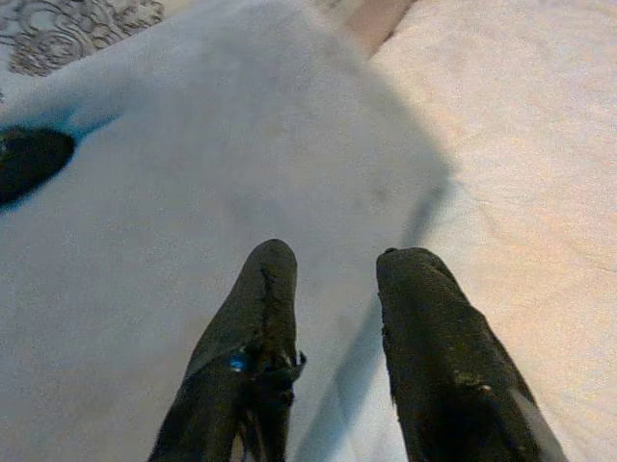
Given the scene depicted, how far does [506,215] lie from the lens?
0.335 meters

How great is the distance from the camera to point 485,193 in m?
0.361

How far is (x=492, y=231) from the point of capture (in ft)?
1.067

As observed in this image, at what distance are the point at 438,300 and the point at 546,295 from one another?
0.804 feet

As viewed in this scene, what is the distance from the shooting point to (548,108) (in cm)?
43.8

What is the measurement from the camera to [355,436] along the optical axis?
232 millimetres

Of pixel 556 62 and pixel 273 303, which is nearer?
pixel 273 303

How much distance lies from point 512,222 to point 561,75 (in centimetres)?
28.1

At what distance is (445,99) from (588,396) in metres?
0.410

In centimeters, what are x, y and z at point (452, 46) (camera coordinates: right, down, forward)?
(24.4, -30.4, 65.5)

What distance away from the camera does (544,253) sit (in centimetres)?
29.5

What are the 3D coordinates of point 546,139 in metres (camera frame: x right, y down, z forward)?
(0.244, -0.090, 0.398)

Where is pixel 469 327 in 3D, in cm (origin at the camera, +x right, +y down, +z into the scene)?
(2.7, 1.7, 6.4)

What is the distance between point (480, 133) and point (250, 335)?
446 millimetres

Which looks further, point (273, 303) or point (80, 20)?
point (80, 20)

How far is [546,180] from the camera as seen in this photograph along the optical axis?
35.2 centimetres

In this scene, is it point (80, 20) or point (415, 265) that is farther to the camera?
point (80, 20)

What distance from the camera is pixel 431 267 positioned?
84mm

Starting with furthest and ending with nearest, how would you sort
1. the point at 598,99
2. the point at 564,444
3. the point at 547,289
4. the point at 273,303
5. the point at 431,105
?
1. the point at 431,105
2. the point at 598,99
3. the point at 547,289
4. the point at 564,444
5. the point at 273,303

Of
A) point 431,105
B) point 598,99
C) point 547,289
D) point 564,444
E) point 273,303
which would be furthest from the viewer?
point 431,105

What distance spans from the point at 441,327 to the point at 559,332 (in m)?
0.234

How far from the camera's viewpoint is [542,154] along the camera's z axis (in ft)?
1.250

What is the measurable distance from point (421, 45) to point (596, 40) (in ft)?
0.880
